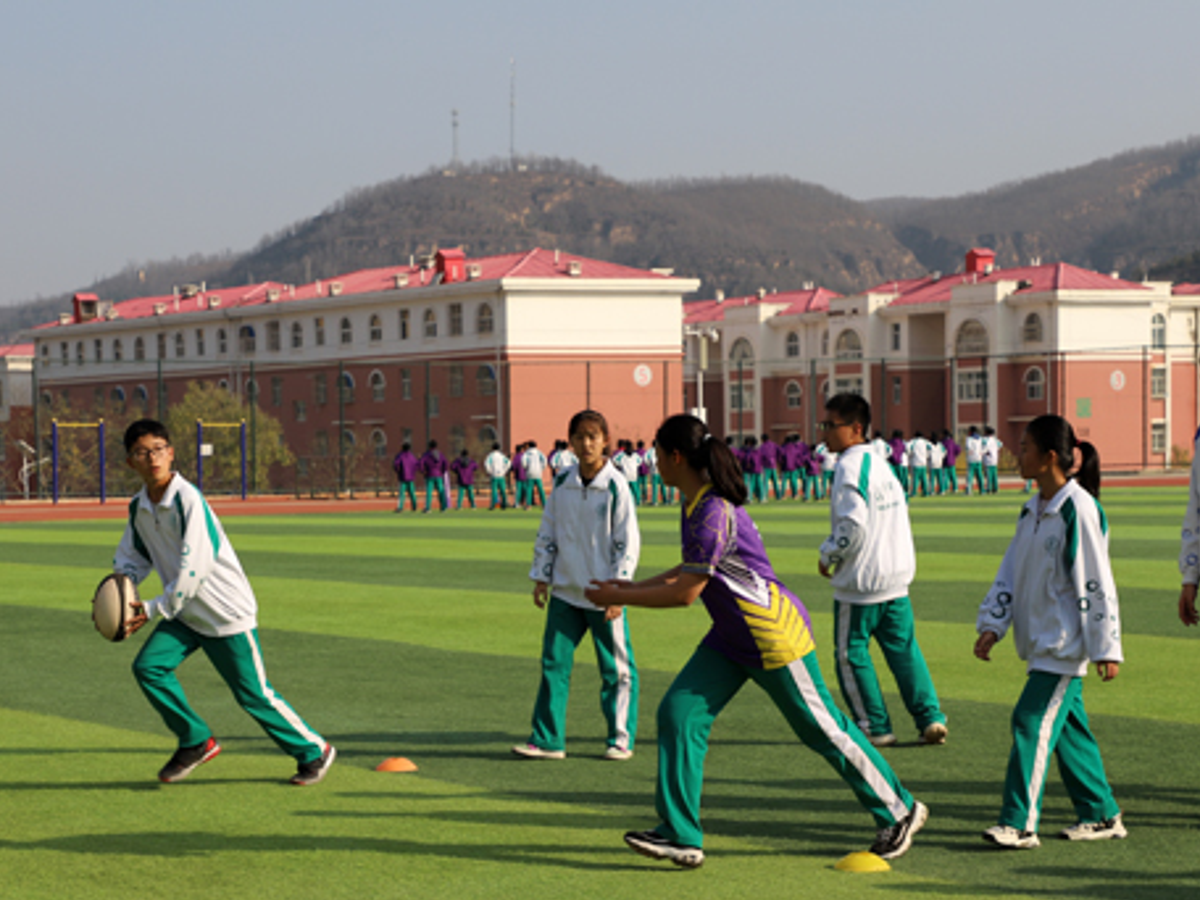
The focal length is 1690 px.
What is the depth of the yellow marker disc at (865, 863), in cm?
632.2
